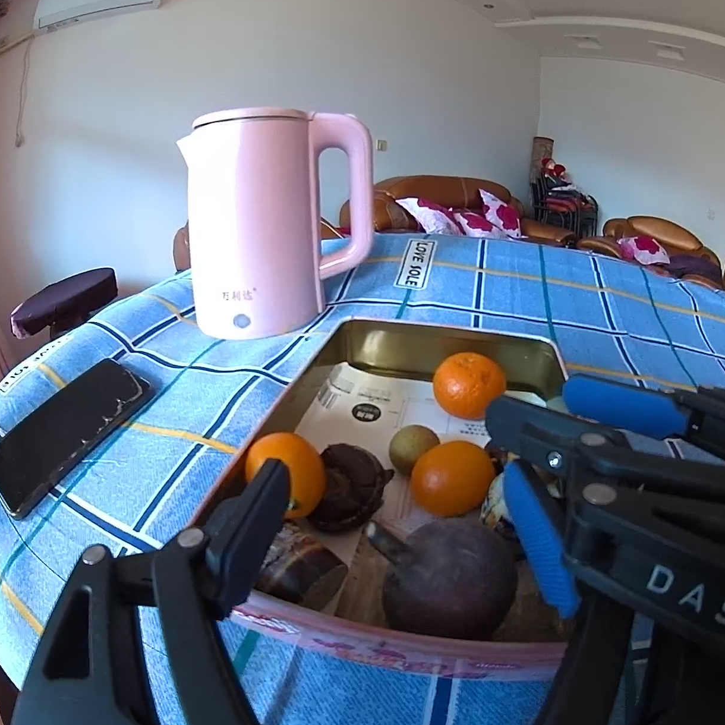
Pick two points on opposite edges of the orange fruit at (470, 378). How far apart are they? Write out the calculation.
Real span ≈ 4.3 cm
Endpoints: (445, 411), (487, 357)
Span in the image = √((487 - 445)² + (411 - 357)²) = 68 px
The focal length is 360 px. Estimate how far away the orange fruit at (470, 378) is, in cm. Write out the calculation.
Depth = focal length × real span / span in the image = 360 × 4.3 / 68 = 22.8 cm
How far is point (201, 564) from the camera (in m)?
0.067
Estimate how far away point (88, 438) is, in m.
0.182
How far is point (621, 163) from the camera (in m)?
3.067
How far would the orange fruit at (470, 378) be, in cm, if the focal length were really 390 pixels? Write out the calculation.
Depth = focal length × real span / span in the image = 390 × 4.3 / 68 = 24.7 cm
